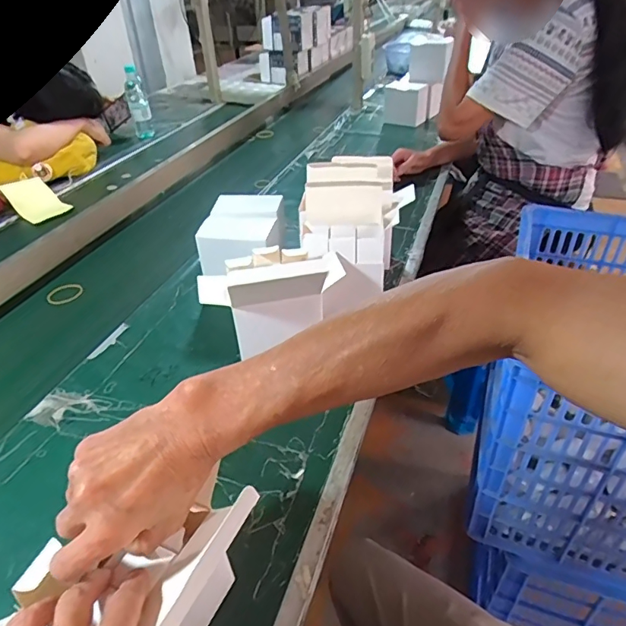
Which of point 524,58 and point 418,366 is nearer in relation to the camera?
point 418,366

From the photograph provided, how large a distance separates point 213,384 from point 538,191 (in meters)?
1.017

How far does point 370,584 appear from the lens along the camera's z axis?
0.655 meters

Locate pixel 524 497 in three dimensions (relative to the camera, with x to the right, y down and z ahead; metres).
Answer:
(0.326, 0.285, 0.736)

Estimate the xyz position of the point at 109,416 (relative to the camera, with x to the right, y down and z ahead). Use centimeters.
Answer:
(-26.1, 13.3, 61.3)

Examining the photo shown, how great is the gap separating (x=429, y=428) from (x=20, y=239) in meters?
1.228

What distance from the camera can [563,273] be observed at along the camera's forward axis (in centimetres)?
29.4

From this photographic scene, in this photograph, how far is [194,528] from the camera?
37.0 cm

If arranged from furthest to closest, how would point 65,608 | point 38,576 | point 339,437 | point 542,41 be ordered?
point 542,41 → point 339,437 → point 38,576 → point 65,608

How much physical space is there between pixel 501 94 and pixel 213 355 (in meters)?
0.789

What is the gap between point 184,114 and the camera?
2.033m

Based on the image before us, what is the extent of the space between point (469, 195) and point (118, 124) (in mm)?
1276

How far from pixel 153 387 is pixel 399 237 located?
1.853 ft

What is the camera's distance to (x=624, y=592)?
741 millimetres

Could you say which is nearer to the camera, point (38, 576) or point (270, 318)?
point (38, 576)

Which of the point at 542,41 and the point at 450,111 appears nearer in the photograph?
the point at 542,41

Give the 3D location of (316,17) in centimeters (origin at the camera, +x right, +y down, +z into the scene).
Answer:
(1.5, -128.6, 207.7)

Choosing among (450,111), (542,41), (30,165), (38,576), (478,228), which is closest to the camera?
(38,576)

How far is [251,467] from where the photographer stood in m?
0.547

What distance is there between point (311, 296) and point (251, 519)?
0.892 feet

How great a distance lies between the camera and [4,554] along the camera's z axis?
0.471 m

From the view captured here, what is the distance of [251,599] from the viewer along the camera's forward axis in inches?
17.12

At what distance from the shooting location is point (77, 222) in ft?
3.171
